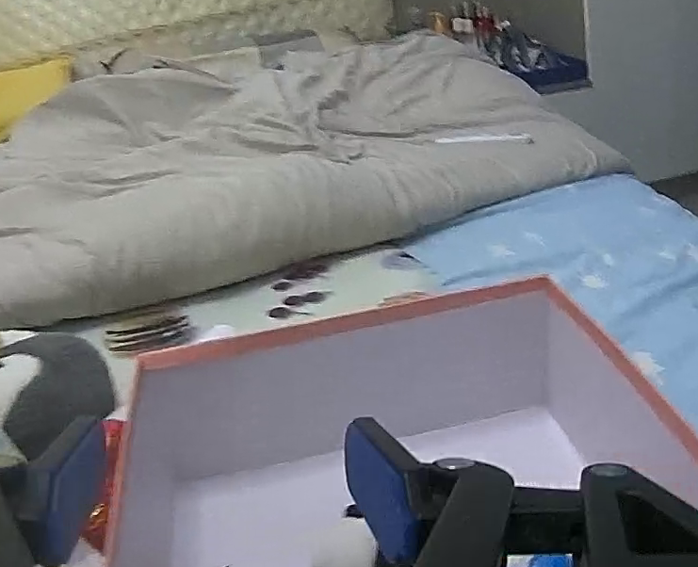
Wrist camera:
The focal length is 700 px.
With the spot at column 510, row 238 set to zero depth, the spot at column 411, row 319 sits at -32.0 cm.
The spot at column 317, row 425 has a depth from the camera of 51.7 cm.
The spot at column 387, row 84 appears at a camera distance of 128.0 cm.
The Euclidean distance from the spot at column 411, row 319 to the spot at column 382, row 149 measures 55.2 cm.
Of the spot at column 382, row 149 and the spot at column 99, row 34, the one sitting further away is the spot at column 99, row 34.
